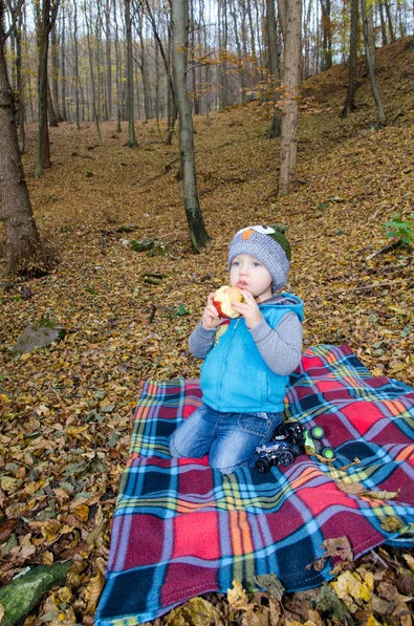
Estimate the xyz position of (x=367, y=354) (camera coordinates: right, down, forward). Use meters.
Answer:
(1.66, 0.43, 4.05)

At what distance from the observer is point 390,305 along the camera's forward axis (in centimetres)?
469

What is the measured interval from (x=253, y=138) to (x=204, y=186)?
6486 mm

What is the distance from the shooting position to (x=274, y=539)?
1.95 m

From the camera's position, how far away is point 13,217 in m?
7.54

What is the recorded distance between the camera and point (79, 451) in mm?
3167

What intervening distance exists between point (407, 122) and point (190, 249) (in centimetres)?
858

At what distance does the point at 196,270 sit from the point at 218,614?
257 inches

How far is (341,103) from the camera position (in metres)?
20.5

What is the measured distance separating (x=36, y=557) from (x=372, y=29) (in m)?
22.6

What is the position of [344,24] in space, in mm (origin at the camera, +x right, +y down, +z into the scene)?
(8166, -17146, 23334)

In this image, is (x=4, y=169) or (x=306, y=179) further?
(x=306, y=179)

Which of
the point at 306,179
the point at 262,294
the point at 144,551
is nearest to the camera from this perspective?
the point at 144,551

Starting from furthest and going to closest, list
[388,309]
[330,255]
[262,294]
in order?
[330,255]
[388,309]
[262,294]

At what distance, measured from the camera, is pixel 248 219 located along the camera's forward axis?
34.7ft

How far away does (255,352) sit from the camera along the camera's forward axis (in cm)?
269

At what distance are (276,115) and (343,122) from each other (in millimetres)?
2948

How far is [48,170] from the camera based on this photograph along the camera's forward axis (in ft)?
57.4

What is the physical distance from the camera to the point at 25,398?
4.08 metres

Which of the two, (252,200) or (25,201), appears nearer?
(25,201)

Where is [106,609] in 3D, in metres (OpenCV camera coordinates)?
(-0.45, 1.33, 1.76)

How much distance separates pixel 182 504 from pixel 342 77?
27660 mm

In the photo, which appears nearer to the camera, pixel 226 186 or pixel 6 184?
pixel 6 184
